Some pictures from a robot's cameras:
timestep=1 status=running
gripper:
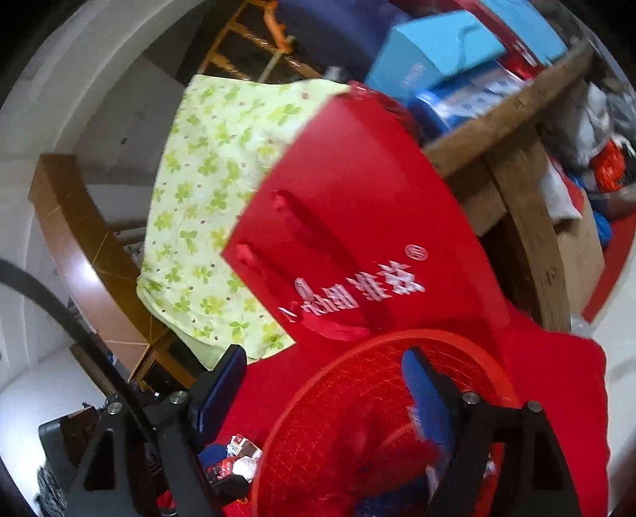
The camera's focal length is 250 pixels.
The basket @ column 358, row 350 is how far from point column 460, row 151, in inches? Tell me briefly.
Around 11.1 inches.

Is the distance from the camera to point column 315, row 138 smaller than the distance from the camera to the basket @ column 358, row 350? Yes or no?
Yes.

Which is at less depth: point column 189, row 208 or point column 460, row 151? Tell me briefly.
Point column 460, row 151 is closer.

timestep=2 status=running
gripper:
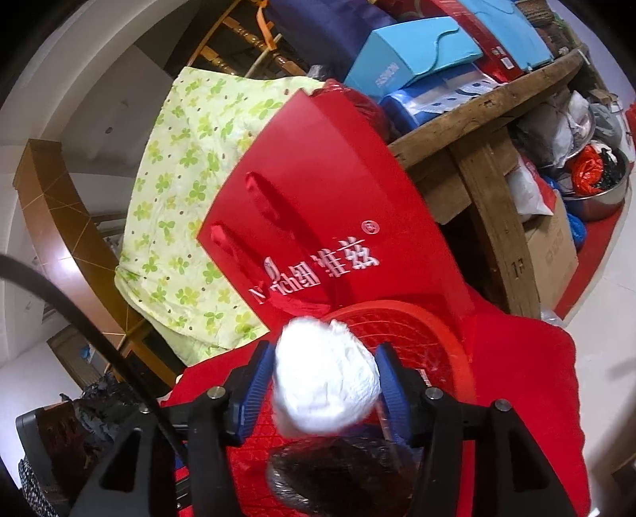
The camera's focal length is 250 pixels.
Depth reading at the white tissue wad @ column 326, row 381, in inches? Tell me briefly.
Depth: 4.0 inches.

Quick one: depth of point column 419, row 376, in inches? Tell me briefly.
Roughly 3.7 inches from the viewpoint.

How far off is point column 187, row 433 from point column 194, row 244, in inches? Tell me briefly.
Estimated: 46.2 inches.

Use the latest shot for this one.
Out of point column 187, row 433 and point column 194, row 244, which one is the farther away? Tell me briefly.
Point column 194, row 244 is the farther one.

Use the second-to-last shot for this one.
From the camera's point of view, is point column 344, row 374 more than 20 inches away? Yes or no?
No.

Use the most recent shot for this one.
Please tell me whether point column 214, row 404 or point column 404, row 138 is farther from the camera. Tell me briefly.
Point column 404, row 138 is deeper.

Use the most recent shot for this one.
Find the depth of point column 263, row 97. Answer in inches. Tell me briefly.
It's about 21.5 inches away.

